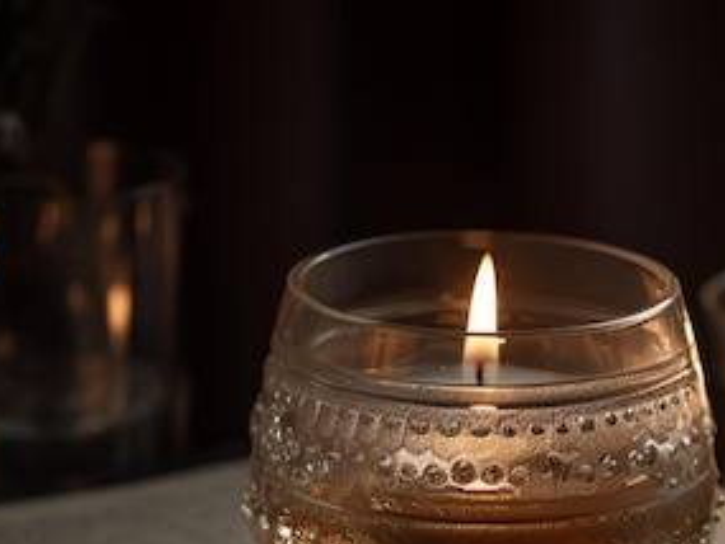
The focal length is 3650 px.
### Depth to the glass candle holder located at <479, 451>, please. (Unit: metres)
It's 0.742 metres away.

